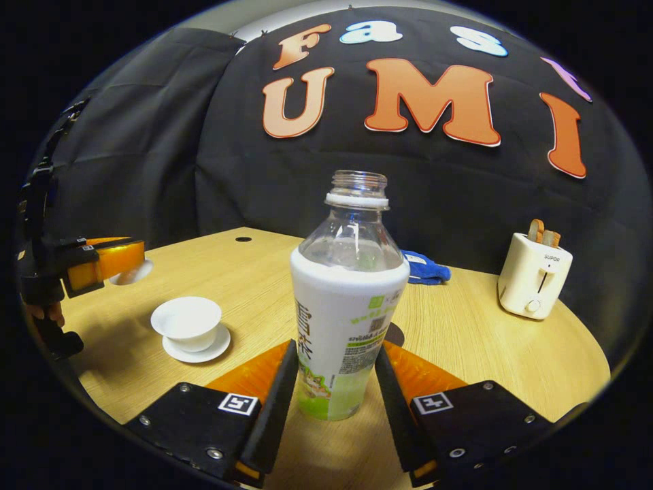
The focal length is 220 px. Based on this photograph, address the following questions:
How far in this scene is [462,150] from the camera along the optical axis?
0.406 m

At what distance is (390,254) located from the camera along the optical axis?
94mm

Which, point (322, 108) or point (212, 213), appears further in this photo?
point (212, 213)

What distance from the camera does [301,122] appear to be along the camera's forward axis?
1.817 ft

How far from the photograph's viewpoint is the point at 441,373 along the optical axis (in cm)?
8.8

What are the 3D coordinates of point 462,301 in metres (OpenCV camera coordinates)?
(0.280, 0.130, 0.374)

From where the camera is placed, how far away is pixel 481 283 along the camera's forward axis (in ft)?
1.448

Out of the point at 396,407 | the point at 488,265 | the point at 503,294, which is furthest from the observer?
the point at 488,265

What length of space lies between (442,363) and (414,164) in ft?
1.589

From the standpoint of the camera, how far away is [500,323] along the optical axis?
0.931ft

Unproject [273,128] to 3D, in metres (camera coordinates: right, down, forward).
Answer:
(-0.172, -0.419, 0.589)

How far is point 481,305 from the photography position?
35.0 centimetres

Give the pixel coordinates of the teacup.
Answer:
(187, 321)

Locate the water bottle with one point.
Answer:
(345,305)

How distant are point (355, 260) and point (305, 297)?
0.030 m

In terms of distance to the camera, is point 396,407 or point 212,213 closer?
point 396,407

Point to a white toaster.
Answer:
[534, 275]

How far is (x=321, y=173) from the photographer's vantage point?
59.5 centimetres

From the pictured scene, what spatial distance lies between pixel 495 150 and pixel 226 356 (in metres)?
0.690

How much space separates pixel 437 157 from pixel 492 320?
1.411ft
